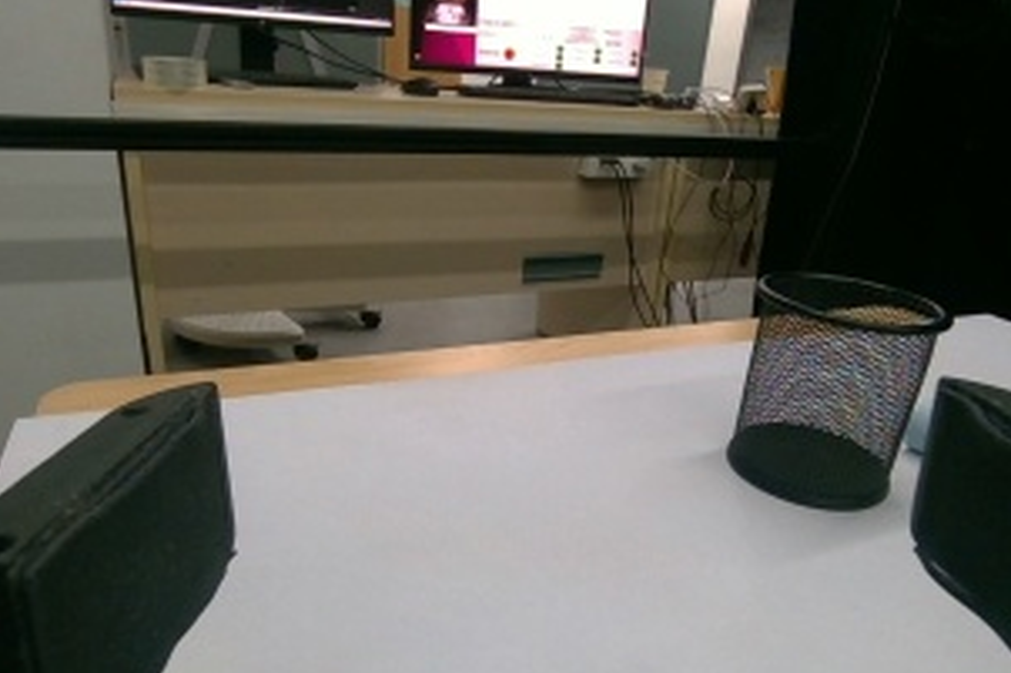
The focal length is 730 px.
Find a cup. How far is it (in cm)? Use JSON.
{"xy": [835, 393], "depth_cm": 34.0}
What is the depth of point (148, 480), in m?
0.072
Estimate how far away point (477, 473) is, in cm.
37.1
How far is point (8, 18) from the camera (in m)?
1.121
